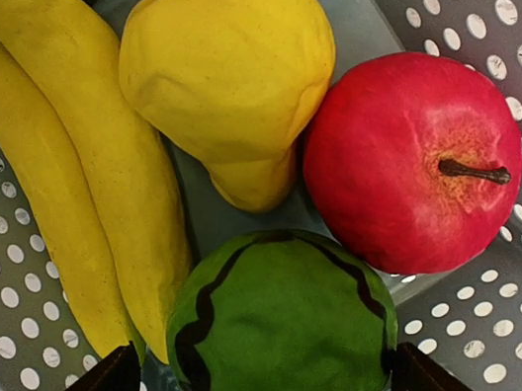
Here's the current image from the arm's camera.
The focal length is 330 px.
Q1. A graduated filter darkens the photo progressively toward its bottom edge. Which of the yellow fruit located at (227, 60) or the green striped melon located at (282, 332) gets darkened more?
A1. the green striped melon

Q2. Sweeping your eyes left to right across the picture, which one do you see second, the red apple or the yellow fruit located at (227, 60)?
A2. the red apple

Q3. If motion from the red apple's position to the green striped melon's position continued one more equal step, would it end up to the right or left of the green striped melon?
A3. left

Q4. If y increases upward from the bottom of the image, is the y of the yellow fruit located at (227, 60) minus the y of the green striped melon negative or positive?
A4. positive

